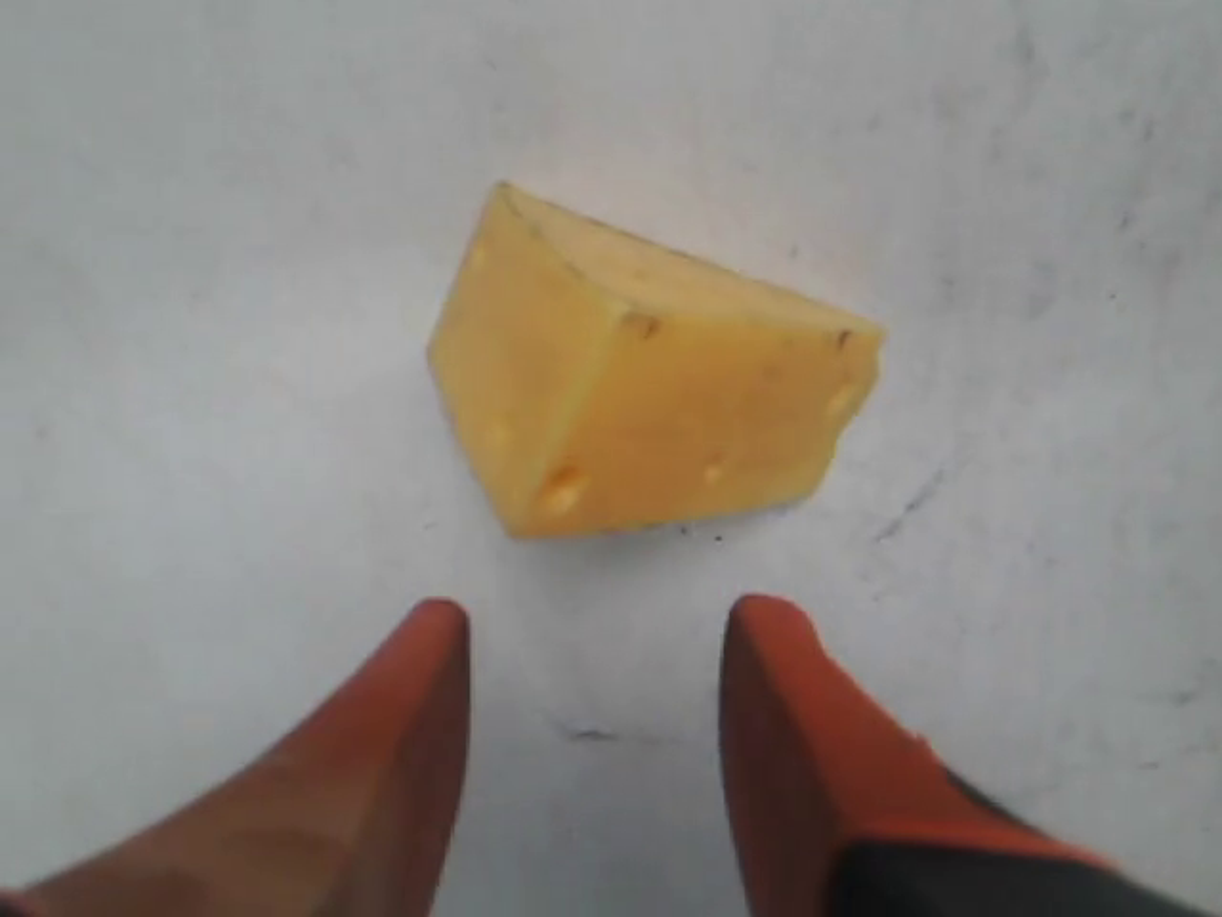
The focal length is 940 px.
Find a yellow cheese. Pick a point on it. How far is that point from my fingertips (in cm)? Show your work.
Where the fingertips would meet: at (604, 667), depth ≈ 12.0 cm
Yellow cheese: at (650, 392), depth ≈ 12.0 cm
Forward = object depth - fingertip depth = 12.0 - 12.0 = 0.0 cm
Right of the fingertips ≈ 0.6 cm
Down from the fingertips ≈ -3.5 cm
Distance = √(forward² + right² + down²) = √(0.0² + 0.6² + (-3.5)²) = 3.6 cm
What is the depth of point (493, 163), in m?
0.147
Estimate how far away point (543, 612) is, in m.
0.180
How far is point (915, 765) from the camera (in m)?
0.081
